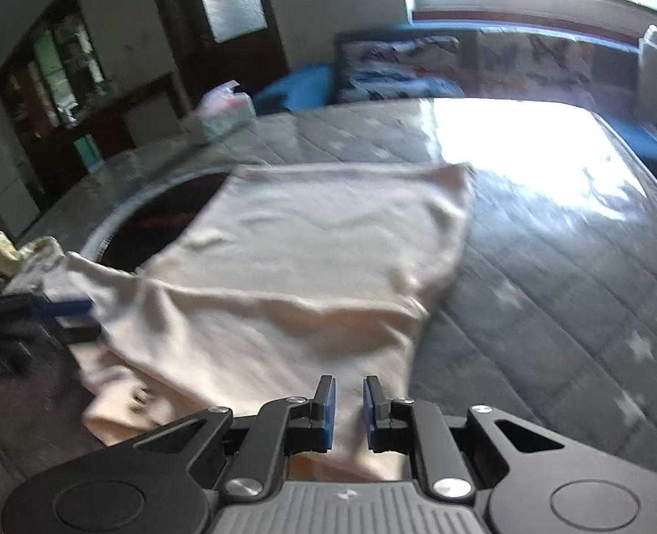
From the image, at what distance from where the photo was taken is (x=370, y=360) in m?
0.189

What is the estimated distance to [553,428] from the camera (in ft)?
0.474

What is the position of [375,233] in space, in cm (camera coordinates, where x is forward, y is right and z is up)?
(28.6, 3.8, 2.7)

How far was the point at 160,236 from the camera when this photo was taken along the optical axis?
399 mm

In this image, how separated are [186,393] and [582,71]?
2013mm

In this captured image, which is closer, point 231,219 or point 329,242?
point 329,242

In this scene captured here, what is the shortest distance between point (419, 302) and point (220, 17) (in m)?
2.881

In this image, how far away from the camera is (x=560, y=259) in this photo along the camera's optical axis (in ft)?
0.751

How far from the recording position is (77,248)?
0.454 meters

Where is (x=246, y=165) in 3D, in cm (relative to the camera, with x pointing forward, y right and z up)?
(48.6, -11.8, 14.7)

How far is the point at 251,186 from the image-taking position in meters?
0.412

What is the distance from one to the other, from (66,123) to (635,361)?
174.00 inches

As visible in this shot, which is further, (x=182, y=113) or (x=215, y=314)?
(x=182, y=113)

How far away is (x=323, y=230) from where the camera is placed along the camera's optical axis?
307 mm

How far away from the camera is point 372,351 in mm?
193

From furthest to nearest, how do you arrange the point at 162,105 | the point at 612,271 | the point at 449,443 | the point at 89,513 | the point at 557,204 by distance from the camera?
the point at 162,105
the point at 557,204
the point at 612,271
the point at 449,443
the point at 89,513

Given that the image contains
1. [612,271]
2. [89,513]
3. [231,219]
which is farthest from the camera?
[231,219]

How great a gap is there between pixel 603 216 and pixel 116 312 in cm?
47.6

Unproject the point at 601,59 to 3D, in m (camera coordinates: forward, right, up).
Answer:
(1.161, 1.356, 1.112)

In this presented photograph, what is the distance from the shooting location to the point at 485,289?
8.89 inches

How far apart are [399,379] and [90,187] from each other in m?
0.839

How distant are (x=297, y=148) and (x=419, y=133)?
0.170 metres

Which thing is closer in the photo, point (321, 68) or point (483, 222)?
point (483, 222)
